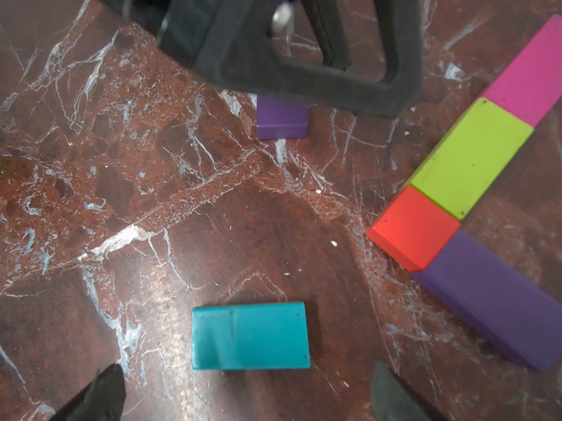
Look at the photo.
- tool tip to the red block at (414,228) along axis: 0.05 meters
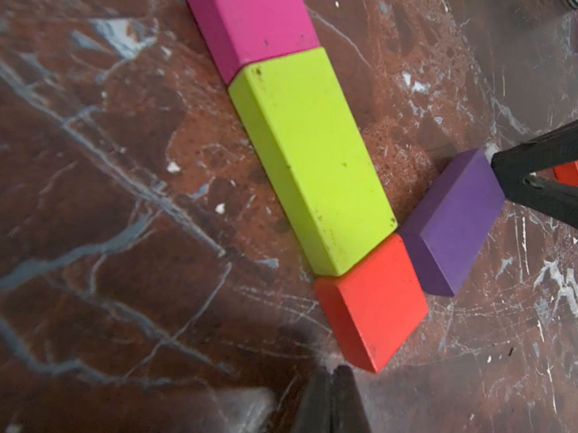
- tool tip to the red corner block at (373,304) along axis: 0.01 meters
